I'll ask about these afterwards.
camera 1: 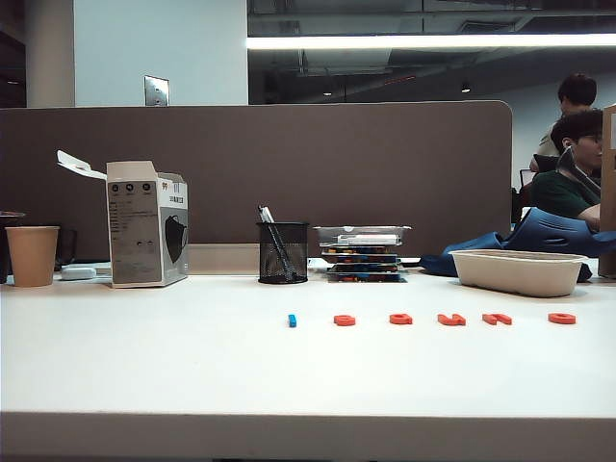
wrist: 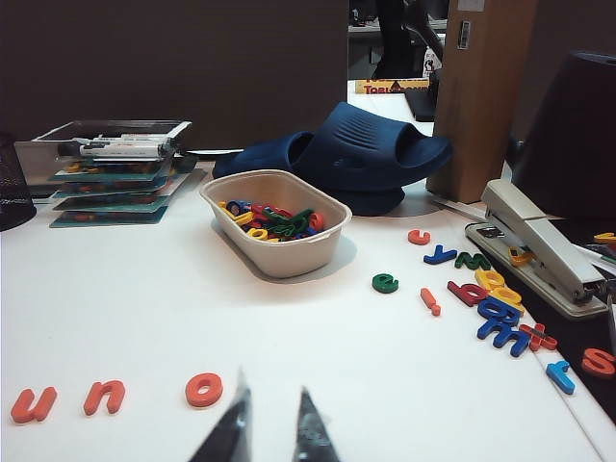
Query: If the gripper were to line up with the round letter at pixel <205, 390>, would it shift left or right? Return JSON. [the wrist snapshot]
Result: {"answer": "left"}
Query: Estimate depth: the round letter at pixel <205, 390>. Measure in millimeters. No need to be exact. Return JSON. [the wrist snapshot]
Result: {"answer_mm": 301}
